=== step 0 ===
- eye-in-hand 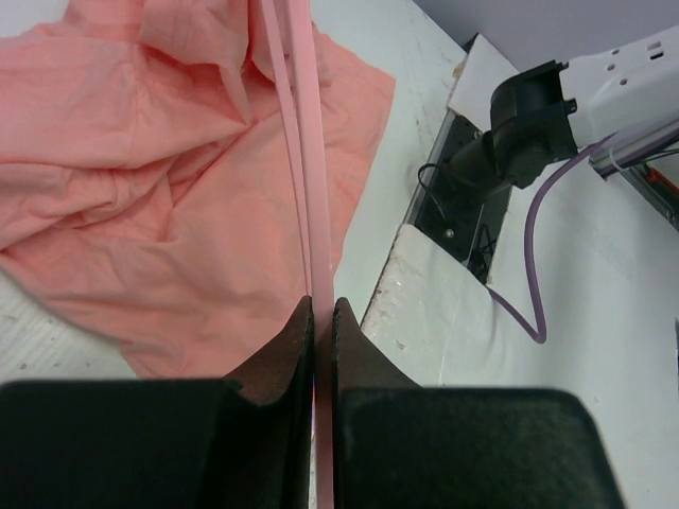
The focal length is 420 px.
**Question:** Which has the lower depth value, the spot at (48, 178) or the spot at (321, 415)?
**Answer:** spot at (321, 415)

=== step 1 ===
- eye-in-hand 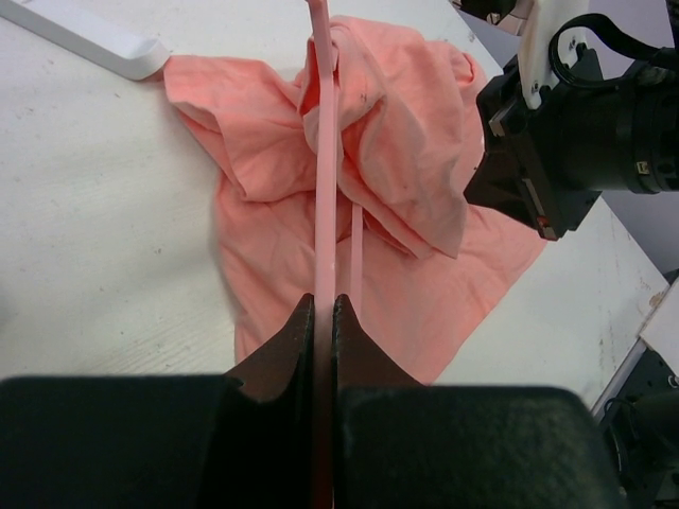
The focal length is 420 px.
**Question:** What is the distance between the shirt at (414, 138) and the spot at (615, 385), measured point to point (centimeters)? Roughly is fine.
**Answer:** 34

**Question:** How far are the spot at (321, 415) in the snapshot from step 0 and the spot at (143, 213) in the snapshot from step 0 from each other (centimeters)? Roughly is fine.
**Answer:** 23

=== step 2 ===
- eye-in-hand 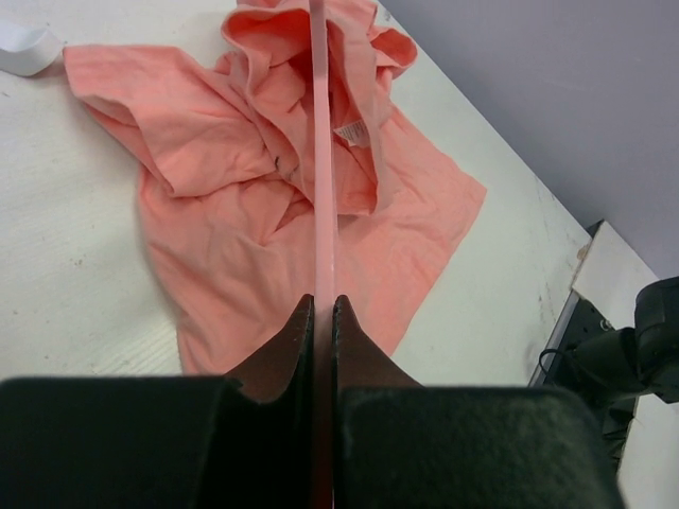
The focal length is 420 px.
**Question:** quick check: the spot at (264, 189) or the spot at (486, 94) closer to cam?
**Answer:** spot at (264, 189)

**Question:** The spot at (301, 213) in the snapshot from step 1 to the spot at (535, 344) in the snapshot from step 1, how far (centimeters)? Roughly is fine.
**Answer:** 26

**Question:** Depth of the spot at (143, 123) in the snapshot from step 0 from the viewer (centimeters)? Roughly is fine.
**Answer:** 28

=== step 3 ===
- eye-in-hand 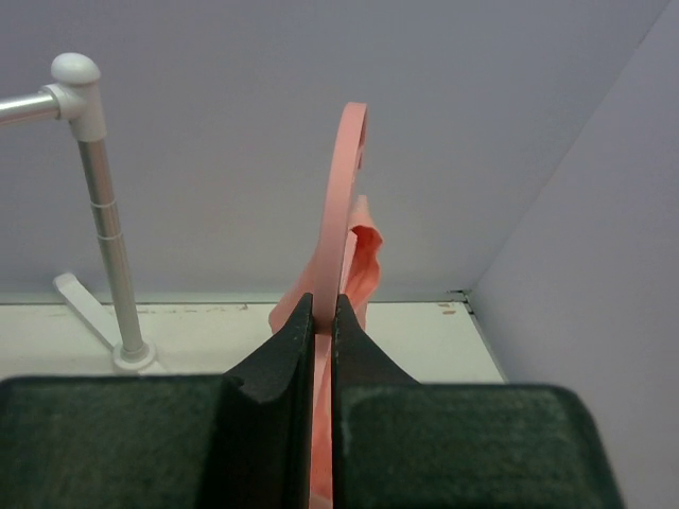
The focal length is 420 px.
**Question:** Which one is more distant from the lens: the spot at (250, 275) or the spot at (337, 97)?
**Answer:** spot at (250, 275)

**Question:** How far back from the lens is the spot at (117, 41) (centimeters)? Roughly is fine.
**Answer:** 44

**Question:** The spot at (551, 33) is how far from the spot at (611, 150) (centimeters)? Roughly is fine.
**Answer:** 20

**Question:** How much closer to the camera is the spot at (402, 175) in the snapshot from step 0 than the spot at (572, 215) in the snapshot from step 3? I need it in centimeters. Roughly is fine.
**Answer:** 23

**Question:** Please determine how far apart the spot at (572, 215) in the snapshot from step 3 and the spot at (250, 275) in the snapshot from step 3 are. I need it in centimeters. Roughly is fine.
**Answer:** 55

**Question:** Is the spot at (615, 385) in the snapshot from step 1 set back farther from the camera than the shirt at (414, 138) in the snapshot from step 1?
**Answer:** yes

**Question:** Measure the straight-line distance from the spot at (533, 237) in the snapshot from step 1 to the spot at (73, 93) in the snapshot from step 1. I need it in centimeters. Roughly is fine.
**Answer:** 46

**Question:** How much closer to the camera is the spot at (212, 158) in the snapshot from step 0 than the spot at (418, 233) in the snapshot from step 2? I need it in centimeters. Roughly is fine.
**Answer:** 9

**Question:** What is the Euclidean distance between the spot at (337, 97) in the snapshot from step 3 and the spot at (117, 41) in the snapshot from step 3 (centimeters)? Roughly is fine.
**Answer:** 26

